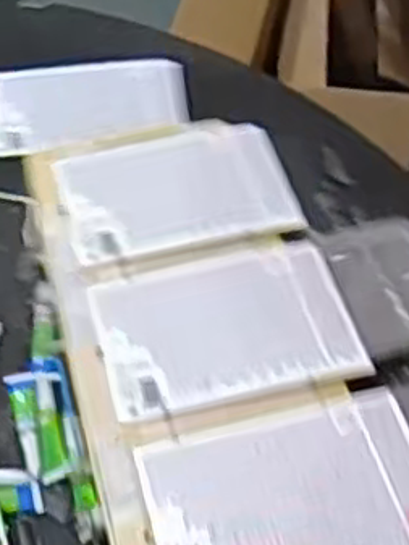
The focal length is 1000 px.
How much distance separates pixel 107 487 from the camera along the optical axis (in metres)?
0.60

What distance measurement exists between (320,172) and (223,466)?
0.32 metres

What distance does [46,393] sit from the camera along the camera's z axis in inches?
26.62

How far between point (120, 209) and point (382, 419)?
9.99 inches

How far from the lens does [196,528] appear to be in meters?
0.58

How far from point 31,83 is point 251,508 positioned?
1.561 feet

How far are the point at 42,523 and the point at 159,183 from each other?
0.906 feet

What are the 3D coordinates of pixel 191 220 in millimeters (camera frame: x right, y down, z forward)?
(-10, -38, 746)

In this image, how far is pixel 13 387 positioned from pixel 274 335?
181 millimetres

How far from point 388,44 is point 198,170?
881 millimetres

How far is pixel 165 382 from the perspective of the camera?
64.6 cm

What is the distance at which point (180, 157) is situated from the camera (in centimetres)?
78.7

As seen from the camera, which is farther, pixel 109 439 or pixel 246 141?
pixel 246 141

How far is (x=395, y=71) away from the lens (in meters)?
1.52

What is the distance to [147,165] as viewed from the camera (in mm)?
783

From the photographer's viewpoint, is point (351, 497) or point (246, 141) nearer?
point (351, 497)

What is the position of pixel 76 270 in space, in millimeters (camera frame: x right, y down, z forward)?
(-91, -1, 709)

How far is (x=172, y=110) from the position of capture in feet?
2.91

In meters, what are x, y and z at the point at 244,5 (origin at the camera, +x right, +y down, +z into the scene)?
(0.063, -0.418, 1.573)

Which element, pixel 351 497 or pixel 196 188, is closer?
pixel 351 497

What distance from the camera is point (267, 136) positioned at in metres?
0.80
